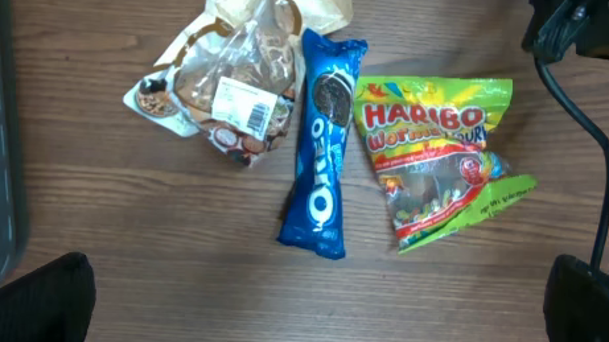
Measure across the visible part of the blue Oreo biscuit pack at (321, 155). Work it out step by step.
Physical size ≈ 18.1 cm
Edges: (310, 250), (336, 42)
Size in pixels = √((336 - 310)² + (250 - 42)²) = 210 px
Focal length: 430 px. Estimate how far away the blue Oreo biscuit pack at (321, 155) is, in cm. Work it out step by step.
Depth = focal length · physical size / size in pixels = 430 · 18.1 / 210 = 37.1 cm
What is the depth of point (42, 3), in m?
0.396
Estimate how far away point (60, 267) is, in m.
0.085
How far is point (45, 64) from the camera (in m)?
0.392
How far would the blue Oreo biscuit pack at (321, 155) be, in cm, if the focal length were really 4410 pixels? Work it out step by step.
Depth = focal length · physical size / size in pixels = 4410 · 18.1 / 210 = 380.1 cm
